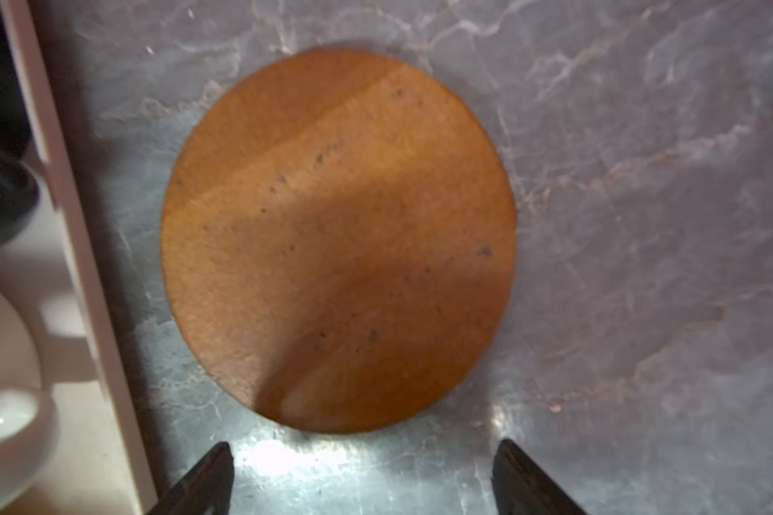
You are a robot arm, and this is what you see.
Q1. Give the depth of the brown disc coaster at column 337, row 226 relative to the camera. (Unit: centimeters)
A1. 9.9 cm.

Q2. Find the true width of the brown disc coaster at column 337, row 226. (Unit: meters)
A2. 0.109 m.

